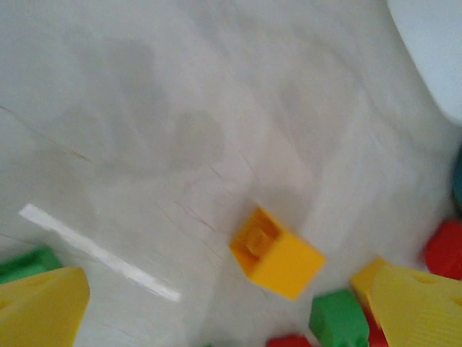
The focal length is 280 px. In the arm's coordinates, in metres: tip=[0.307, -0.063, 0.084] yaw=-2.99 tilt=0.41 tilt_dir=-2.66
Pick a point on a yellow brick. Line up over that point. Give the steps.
Yellow brick: at (278, 253)
Going straight down, the gripper lands at: (180, 203)
Error right in the picture ≈ 0.041 m
Error up in the picture ≈ -0.021 m
Picture right, in the arm's axes = (cos(yaw), sin(yaw)) = (cos(-2.99), sin(-2.99)) = (-0.989, -0.151)
Picture up, in the arm's axes = (-sin(yaw), cos(yaw)) = (0.151, -0.989)
Move = error right * picture right + error up * picture up = 0.041 * (-0.989, -0.151) + (-0.021) * (0.151, -0.989) = (-0.044, 0.015) m
New position = tip + move = (0.307, -0.063) + (-0.044, 0.015) = (0.263, -0.048) m
Length of the move = sqrt((-0.044)^2 + 0.015^2) = 0.046 m
Lined up already (within 0.02 m)? 0.046 >= 0.02, so no
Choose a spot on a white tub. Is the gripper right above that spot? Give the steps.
White tub: at (433, 50)
Going straight down, the gripper lands at: (180, 203)
Error right in the picture ≈ 0.131 m
Error up in the picture ≈ 0.076 m
Picture right, in the arm's axes = (cos(yaw), sin(yaw)) = (cos(-2.99), sin(-2.99)) = (-0.989, -0.151)
Picture up, in the arm's axes = (-sin(yaw), cos(yaw)) = (0.151, -0.989)
Move = error right * picture right + error up * picture up = 0.131 * (-0.989, -0.151) + 0.076 * (0.151, -0.989) = (-0.118, -0.095) m
New position = tip + move = (0.307, -0.063) + (-0.118, -0.095) = (0.189, -0.158) m
Length of the move = sqrt((-0.118)^2 + (-0.095)^2) = 0.151 m
Lined up (within 0.02 m)? 0.151 >= 0.02, so no
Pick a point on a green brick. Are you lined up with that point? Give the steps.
Green brick: at (338, 318)
Going straight down, the gripper lands at: (180, 203)
Error right in the picture ≈ 0.105 m
Error up in the picture ≈ -0.101 m
Picture right, in the arm's axes = (cos(yaw), sin(yaw)) = (cos(-2.99), sin(-2.99)) = (-0.989, -0.151)
Picture up, in the arm's axes = (-sin(yaw), cos(yaw)) = (0.151, -0.989)
Move = error right * picture right + error up * picture up = 0.105 * (-0.989, -0.151) + (-0.101) * (0.151, -0.989) = (-0.119, 0.084) m
New position = tip + move = (0.307, -0.063) + (-0.119, 0.084) = (0.188, 0.021) m
Length of the move = sqrt((-0.119)^2 + 0.084^2) = 0.146 m
Lined up (within 0.02 m)? 0.146 >= 0.02, so no
